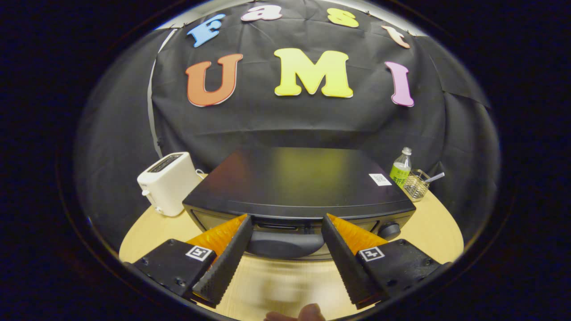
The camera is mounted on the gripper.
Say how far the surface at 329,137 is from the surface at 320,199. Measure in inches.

approx 20.4 in

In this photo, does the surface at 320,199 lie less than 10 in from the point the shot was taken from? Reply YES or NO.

YES

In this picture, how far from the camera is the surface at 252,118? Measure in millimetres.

It's about 602 mm away.

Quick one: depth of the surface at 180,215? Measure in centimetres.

I'd say 31.5 cm.

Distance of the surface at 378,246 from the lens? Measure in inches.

Roughly 2.5 in from the viewpoint.

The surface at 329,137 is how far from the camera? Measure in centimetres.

About 62.7 cm from the camera.

